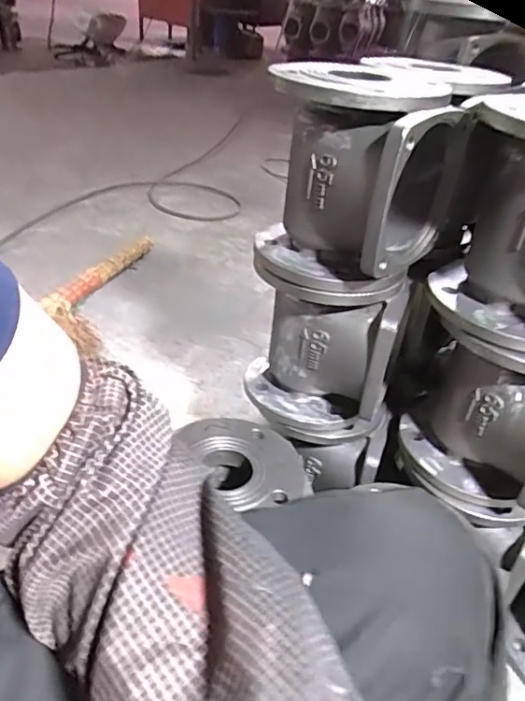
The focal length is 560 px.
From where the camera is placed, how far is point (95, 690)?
0.196 meters

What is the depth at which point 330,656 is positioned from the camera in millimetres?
197

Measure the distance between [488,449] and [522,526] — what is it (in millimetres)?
106

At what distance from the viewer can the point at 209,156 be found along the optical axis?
2365 millimetres

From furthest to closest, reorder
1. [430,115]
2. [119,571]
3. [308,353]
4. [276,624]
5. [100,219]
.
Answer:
[100,219] > [308,353] > [430,115] > [119,571] > [276,624]

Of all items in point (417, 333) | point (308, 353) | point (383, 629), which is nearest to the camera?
point (383, 629)

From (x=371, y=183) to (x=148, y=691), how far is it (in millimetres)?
456

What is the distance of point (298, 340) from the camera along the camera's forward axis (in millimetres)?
669

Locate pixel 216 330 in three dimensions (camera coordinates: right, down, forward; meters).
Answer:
(-0.106, -0.046, 1.285)

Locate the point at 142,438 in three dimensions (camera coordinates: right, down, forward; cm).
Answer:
(-5.5, 4.0, 25.6)

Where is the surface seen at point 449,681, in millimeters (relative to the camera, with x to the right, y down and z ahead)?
(84, 149, 253)

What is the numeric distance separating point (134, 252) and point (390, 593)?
1293 millimetres

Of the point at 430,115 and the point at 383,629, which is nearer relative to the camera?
the point at 383,629

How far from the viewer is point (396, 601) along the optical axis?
0.250m

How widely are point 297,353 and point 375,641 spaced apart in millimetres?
452

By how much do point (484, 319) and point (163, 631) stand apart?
1.447 feet

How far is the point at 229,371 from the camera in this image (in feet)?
3.799

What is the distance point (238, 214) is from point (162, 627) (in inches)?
64.44

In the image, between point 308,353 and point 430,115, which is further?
point 308,353

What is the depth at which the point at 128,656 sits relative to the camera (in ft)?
0.645

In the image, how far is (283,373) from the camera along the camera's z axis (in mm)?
716

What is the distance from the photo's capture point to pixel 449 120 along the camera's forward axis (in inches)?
19.11
